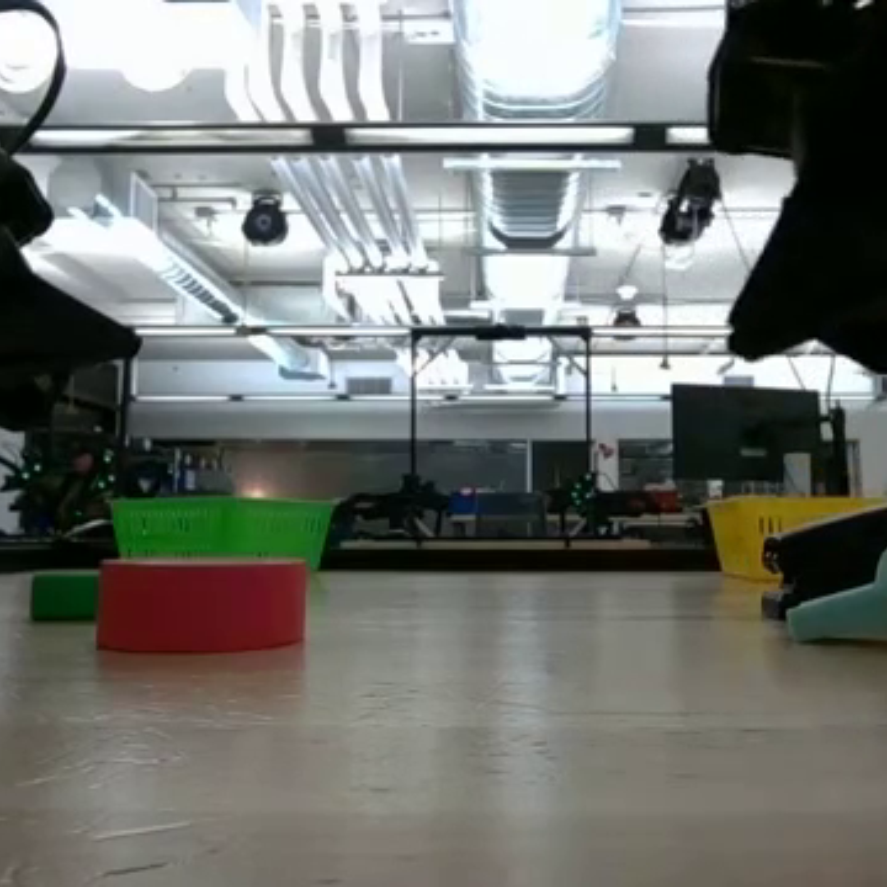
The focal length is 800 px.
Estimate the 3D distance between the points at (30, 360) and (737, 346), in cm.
34.0
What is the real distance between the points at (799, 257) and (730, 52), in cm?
9.2
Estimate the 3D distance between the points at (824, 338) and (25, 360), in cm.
37.9
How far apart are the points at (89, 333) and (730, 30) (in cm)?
31.7
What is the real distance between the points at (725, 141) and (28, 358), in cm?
34.4
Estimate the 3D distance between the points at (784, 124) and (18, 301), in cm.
35.5
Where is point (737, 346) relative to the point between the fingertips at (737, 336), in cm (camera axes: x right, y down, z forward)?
0.1, 0.3, 0.5
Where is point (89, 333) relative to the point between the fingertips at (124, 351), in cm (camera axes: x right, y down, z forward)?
-1.2, -0.7, -0.9
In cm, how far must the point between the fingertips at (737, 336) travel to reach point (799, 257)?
3.0
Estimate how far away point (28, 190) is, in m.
0.427
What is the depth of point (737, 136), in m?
0.321
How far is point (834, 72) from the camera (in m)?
0.274
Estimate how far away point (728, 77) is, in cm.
30.0
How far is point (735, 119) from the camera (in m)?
0.315
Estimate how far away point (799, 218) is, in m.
0.252
